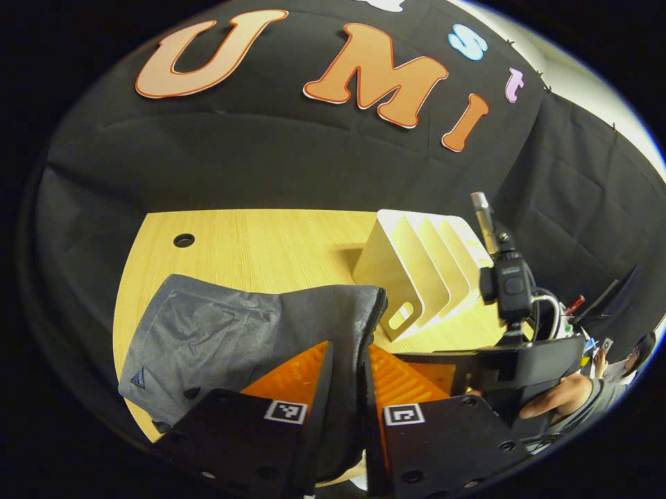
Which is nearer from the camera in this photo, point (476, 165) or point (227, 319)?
point (227, 319)

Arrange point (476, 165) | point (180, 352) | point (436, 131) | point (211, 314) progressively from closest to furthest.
1. point (180, 352)
2. point (211, 314)
3. point (436, 131)
4. point (476, 165)

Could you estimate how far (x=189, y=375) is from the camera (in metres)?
0.231

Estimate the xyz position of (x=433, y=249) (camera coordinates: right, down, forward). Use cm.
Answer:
(25.6, 0.0, 52.4)

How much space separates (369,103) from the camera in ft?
1.563

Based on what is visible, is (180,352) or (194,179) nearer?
(180,352)

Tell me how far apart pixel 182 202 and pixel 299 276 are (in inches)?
17.23

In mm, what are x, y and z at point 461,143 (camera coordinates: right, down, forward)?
(503, -489, 686)

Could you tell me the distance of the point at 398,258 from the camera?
40.2 cm

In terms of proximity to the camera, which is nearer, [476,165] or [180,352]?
[180,352]

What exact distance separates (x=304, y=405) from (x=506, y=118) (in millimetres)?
1224

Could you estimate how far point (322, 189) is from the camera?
701mm

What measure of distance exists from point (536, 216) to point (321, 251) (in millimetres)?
1162

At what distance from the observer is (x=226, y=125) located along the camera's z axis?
41.6 centimetres

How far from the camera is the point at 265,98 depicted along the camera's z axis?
389 mm

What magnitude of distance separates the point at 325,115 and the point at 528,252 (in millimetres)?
1307

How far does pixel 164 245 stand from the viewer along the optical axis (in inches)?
17.87

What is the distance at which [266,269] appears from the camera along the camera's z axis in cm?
50.0

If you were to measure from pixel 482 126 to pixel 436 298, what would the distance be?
2.739ft

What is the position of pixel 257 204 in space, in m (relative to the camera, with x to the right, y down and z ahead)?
(-0.238, -0.160, 0.659)

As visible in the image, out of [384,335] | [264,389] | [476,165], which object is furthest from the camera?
[476,165]

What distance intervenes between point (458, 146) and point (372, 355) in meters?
0.923

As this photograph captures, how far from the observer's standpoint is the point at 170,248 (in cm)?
45.3
